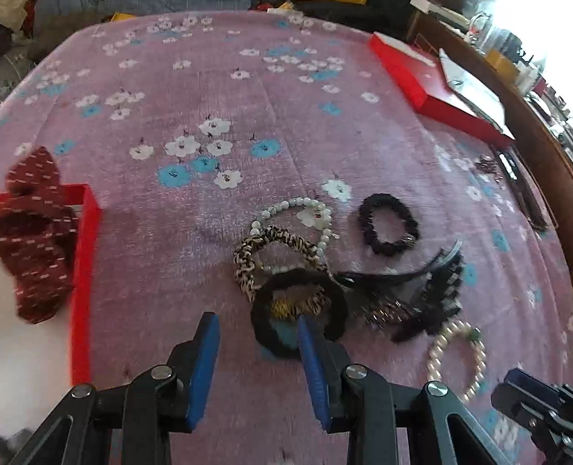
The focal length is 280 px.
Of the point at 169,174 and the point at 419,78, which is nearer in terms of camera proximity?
the point at 169,174

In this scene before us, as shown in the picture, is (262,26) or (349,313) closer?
(349,313)

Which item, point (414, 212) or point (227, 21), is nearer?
point (414, 212)

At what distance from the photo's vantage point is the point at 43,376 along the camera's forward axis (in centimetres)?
9.6

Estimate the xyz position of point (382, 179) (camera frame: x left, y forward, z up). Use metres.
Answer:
(-0.088, 0.237, 0.049)

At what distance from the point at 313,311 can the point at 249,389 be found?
60mm

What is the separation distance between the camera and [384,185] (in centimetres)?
23.4

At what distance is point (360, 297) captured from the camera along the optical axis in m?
0.163

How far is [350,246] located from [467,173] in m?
0.222

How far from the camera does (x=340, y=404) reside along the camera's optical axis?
6.5cm

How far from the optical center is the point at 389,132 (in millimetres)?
279

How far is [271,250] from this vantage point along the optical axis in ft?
0.587

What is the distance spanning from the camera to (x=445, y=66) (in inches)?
14.86

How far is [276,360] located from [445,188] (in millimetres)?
242

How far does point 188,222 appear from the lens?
0.175 m

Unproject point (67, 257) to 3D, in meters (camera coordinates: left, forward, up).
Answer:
(0.116, 0.111, -0.012)

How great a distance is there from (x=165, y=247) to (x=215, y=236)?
33mm

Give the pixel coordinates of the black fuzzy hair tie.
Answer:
(299, 308)

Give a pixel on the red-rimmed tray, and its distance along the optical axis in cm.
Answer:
[83, 272], 12.5 cm
